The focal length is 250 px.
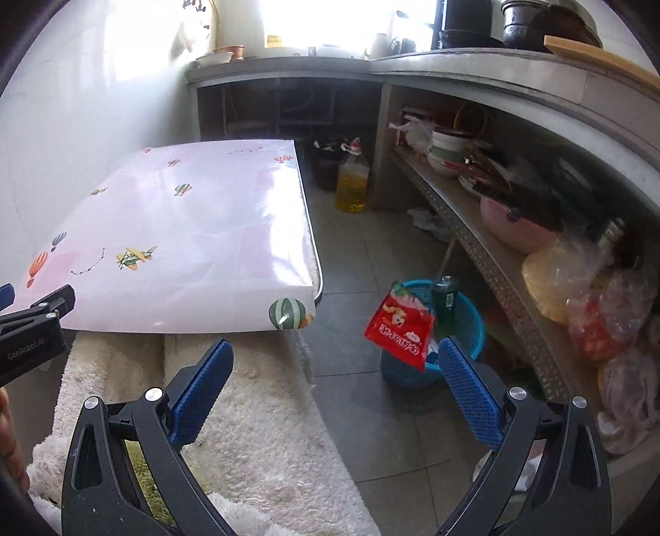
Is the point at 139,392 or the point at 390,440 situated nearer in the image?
the point at 139,392

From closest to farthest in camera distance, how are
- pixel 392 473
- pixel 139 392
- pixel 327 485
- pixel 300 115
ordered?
pixel 327 485, pixel 139 392, pixel 392 473, pixel 300 115

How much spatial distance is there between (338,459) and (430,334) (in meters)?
0.400

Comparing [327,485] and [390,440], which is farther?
[390,440]

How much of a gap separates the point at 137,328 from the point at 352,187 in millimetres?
1126

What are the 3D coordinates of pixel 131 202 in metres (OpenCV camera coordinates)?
(-0.376, -0.128, 0.341)

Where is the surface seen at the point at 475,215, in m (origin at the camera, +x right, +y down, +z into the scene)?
(0.371, -0.153, 0.596)

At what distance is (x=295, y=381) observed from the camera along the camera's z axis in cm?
21.1

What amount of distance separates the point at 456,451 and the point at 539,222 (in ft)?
1.905

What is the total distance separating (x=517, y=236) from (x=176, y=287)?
2.020 feet

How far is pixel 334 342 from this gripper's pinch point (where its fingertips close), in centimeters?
60.5

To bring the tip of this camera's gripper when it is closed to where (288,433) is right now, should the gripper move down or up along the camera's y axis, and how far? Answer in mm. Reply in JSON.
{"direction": "down", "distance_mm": 90}

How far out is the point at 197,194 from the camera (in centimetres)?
35.5

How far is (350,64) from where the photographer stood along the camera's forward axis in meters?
0.917

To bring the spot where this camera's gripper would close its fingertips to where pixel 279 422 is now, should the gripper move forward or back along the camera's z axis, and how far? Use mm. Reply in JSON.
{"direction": "forward", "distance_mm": 42}

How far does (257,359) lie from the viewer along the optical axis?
7.86 inches

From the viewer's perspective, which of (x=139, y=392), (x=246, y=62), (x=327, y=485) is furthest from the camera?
(x=246, y=62)

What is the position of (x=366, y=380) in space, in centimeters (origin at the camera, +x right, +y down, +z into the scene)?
(7.8, 28.7, 62.7)

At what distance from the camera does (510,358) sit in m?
0.564

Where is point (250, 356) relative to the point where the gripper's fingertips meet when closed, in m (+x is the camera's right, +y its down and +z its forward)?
(-0.074, 0.034, 0.068)

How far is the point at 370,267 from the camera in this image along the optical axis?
3.127 ft

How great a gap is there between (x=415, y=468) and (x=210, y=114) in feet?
6.027

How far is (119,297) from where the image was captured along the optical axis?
18.9 cm

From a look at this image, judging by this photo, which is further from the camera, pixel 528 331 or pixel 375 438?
pixel 375 438

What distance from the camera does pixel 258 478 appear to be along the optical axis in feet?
0.424

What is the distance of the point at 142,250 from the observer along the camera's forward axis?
247 mm

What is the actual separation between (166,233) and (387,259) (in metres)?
0.830
